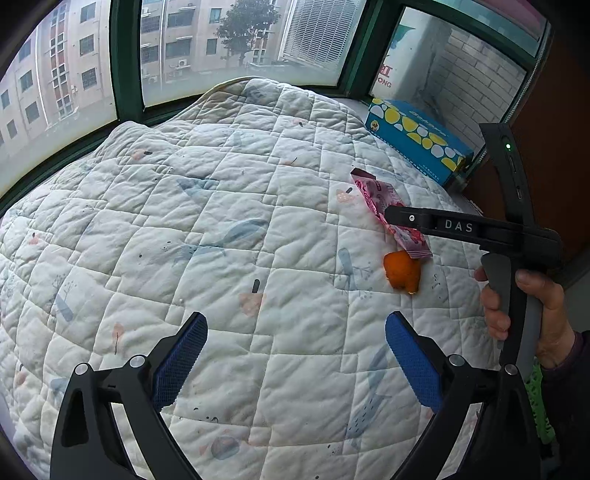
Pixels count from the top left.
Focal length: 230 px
1. Give the depth of the spot at (240, 384) relative to the camera.
[A] 12.3 inches [B] 5.8 inches
[B] 5.8 inches
2. Depth estimate for the spot at (347, 237), please.
[A] 9.7 inches [B] 37.5 inches [C] 73.8 inches [D] 19.0 inches
[A] 9.7 inches
3. How much farther from the viewer is the spot at (263, 110) than the spot at (475, 336)?
[A] 12.7 inches [B] 6.4 inches
[B] 6.4 inches
4. Tell me if the spot at (227, 158) is farther away than the spot at (328, 291).
[A] No [B] Yes
[B] Yes
5. How far is the spot at (325, 79) from me, looking through this camera?
[A] 14.0 inches [B] 20.9 inches [C] 9.3 inches [D] 31.3 inches
[B] 20.9 inches
6. The spot at (347, 237) and the spot at (328, 291): distance?
[A] 2.8 inches [B] 1.4 inches
[A] 2.8 inches
